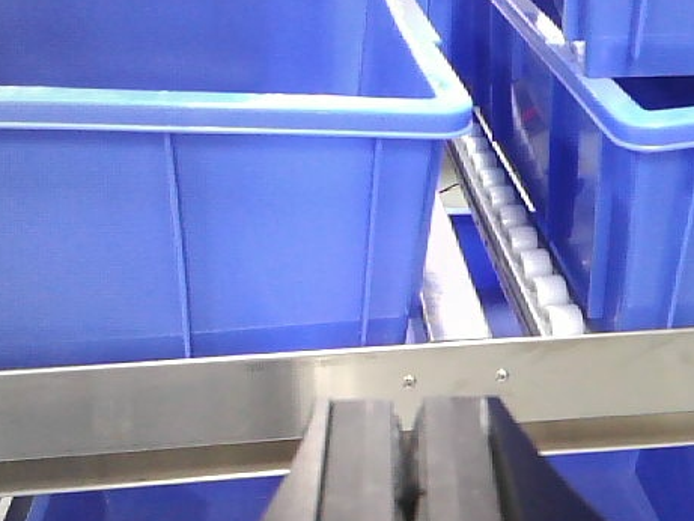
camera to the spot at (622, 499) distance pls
~967 mm

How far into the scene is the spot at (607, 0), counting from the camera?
~400 mm

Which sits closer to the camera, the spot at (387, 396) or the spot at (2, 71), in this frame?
the spot at (387, 396)

